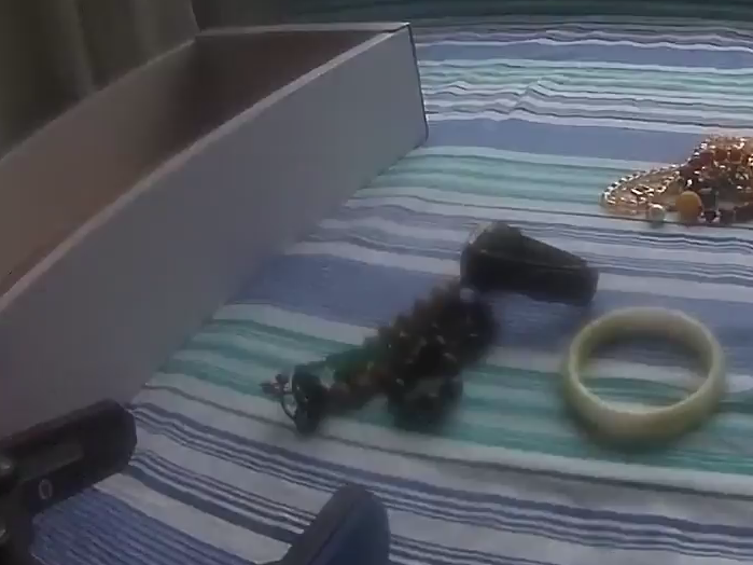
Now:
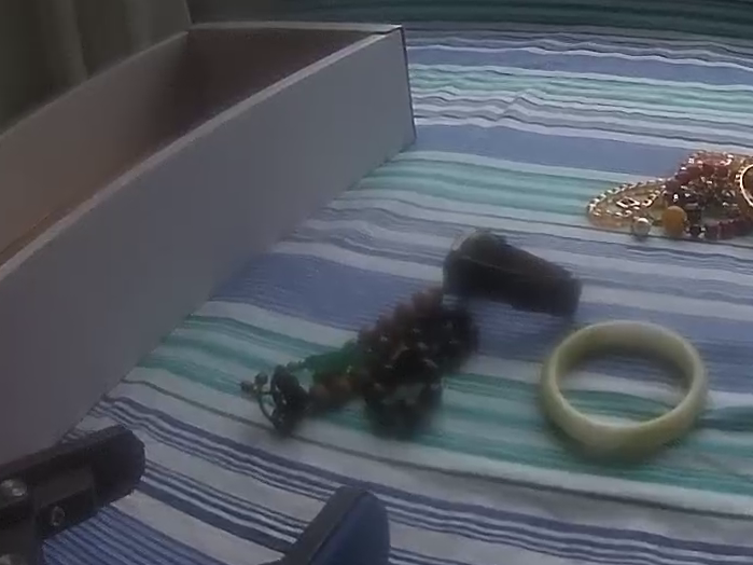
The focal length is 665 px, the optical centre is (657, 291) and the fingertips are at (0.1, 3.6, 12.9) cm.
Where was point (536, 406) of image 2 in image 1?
[557, 395]
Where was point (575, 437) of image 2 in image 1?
[596, 424]
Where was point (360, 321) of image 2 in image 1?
[379, 318]
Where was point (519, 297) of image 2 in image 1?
[537, 287]
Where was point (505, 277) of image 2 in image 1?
[522, 268]
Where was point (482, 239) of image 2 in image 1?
[497, 232]
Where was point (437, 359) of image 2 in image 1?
[457, 353]
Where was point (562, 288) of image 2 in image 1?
[579, 277]
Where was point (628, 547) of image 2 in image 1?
[651, 532]
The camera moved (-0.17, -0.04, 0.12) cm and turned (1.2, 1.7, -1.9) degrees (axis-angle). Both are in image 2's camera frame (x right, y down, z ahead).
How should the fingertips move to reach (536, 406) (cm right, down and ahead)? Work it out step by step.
Same point in image 1: (557, 395)
Lens distortion: small
Without the rotation = (557, 395) rotated by (-1.2, -1.7, 1.9) degrees = (533, 406)
Disparity in x = 533 - 536 = -3 px, too small to triangulate
Estimated depth: about 29.9 cm
Right of the camera: about -5.6 cm
Down from the camera: about 5.3 cm
Offset = (right, down, depth) - fingertips = (-5.6, 5.3, 29.9) - (0.1, 3.6, 12.9) = (-5.7, 1.7, 17.0) cm
Between the fingers? no
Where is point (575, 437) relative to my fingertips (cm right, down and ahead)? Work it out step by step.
Same point in image 1: (596, 424)
Lens distortion: small
Without the rotation = (596, 424) rotated by (-1.2, -1.7, 1.9) degrees = (571, 437)
Disparity in x = 571 - 575 = -4 px, too small to triangulate
Estimated depth: about 28.3 cm
Right of the camera = (x - centre x) * depth / focal length = (575 - 657) * 28.3 / 665 = -3.5 cm
Down from the camera = (y - centre y) * depth / focal length = (437 - 291) * 28.3 / 665 = 6.2 cm
Offset = (right, down, depth) - fingertips = (-3.5, 6.2, 28.3) - (0.1, 3.6, 12.9) = (-3.6, 2.6, 15.4) cm
Between the fingers? no
